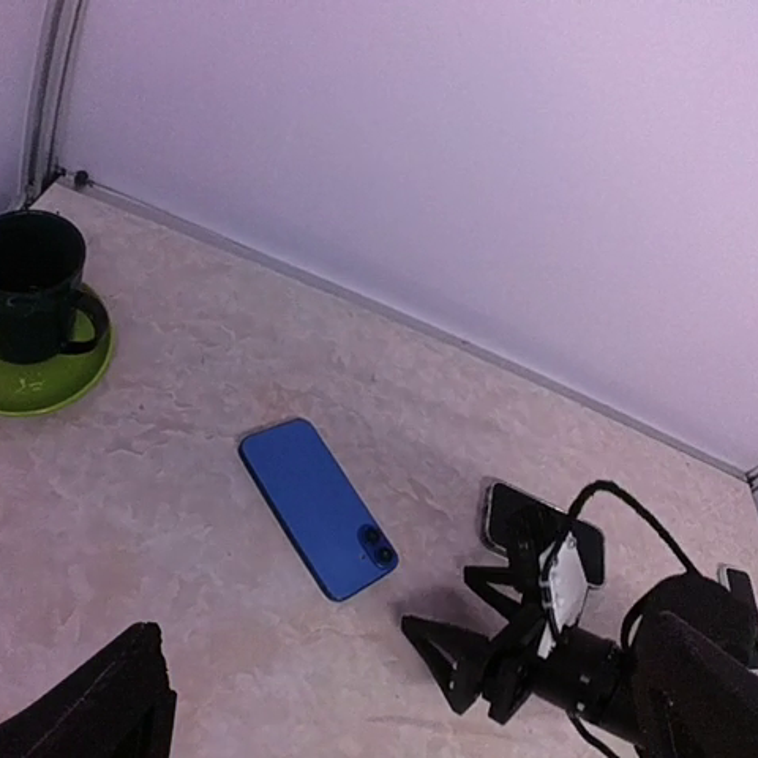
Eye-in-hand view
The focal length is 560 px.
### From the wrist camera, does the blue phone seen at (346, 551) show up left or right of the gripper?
Left!

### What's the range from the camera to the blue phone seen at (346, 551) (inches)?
Close to 16 in.

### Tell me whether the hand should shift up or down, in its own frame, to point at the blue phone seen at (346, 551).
You'd move down.

